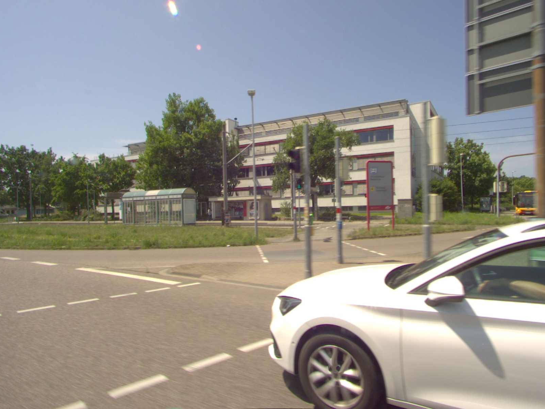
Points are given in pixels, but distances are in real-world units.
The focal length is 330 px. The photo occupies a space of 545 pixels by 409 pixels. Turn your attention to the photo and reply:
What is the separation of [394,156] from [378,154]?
6.43 feet

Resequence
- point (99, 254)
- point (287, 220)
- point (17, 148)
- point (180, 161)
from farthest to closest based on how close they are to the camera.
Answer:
point (17, 148), point (180, 161), point (287, 220), point (99, 254)

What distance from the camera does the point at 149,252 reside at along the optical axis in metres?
13.9

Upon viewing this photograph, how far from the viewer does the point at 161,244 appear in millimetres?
15657

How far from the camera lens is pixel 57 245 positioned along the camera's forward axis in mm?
16692

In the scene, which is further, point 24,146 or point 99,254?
point 24,146

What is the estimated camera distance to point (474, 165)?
4121 cm

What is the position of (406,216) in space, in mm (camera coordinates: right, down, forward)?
(12172, 1020, 30036)

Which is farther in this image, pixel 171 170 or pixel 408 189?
pixel 171 170

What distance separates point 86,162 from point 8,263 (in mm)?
52327

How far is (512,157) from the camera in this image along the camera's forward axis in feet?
90.8

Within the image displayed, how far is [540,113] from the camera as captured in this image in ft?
22.5

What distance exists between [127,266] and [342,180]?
689 centimetres

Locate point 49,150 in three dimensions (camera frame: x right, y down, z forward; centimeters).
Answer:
(-4316, -995, 6607)

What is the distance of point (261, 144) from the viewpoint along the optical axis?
50877mm

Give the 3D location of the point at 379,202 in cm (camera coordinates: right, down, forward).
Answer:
(586, -9, 1822)

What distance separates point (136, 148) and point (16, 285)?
68.2 meters

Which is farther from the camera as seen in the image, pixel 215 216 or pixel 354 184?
pixel 354 184

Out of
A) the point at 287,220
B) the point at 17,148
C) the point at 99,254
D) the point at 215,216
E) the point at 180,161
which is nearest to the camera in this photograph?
the point at 99,254

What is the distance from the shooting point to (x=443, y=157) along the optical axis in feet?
20.4

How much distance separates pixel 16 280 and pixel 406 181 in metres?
39.9

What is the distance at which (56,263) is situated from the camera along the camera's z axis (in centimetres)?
1110

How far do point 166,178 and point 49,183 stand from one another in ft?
120
